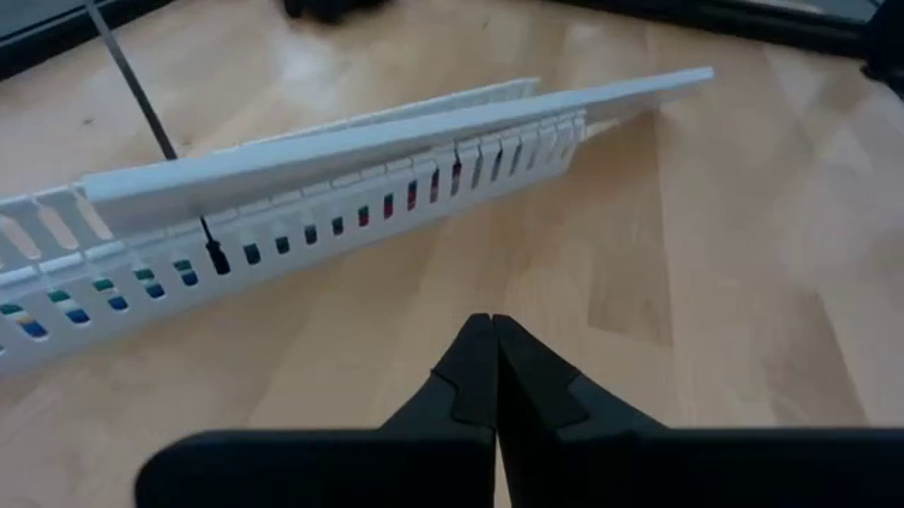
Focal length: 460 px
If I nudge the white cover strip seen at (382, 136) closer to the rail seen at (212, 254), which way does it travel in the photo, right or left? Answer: Left.
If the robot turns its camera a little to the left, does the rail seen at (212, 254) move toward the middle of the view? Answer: Yes.
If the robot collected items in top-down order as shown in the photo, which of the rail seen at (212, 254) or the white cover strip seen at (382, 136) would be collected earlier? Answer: The white cover strip.
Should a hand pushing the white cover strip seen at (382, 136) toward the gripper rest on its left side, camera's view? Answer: Yes.
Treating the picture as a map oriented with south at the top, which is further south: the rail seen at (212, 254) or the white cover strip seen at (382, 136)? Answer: The white cover strip.
